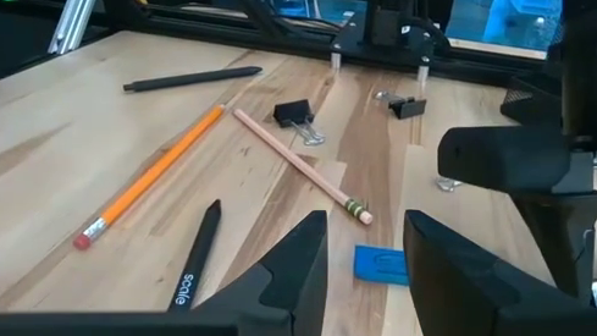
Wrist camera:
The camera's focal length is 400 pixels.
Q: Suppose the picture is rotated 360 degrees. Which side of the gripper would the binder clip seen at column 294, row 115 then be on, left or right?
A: left
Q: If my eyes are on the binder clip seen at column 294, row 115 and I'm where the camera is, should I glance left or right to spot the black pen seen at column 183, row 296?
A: left
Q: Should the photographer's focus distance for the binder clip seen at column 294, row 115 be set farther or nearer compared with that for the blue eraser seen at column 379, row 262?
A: farther
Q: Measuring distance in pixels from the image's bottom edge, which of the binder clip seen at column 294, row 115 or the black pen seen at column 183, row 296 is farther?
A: the binder clip
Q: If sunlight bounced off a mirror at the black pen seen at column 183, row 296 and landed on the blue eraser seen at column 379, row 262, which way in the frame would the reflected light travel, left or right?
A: right
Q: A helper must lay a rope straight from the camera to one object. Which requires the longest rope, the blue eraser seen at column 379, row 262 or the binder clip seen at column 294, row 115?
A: the binder clip
